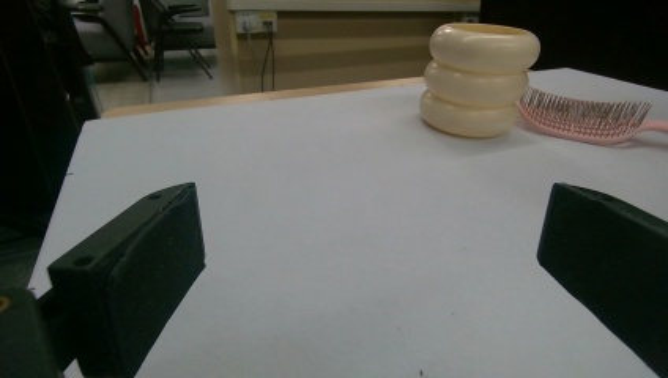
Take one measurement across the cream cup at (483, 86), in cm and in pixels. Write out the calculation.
Actual size ≈ 9.6 cm
Opposite edges: (425, 79), (523, 91)
Size in pixels = sqrt((523 - 425)^2 + (91 - 79)^2) = 99 px
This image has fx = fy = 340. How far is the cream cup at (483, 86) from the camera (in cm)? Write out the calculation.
Depth = focal length * actual size / size in pixels = 340 * 9.6 / 99 = 33.0 cm
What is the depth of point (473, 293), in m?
0.184
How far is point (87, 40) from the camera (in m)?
2.648
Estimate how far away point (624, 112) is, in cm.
37.6
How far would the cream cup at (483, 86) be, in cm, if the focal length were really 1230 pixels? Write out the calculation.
Depth = focal length * actual size / size in pixels = 1230 * 9.6 / 99 = 119.3 cm
